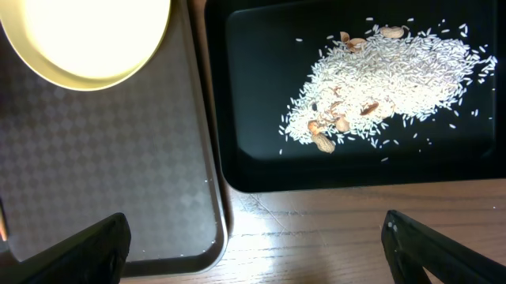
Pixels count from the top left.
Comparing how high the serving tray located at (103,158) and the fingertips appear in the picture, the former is higher.
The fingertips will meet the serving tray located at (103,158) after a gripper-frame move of 169 mm to the left, 68 mm down and 184 mm forward.
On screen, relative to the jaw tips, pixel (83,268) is lower.
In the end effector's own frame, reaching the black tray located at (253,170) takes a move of 2 mm to the right, 72 mm down and 164 mm forward.
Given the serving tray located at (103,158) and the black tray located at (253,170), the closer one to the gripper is the black tray.
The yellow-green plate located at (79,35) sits 298 mm from the gripper's fingertips.
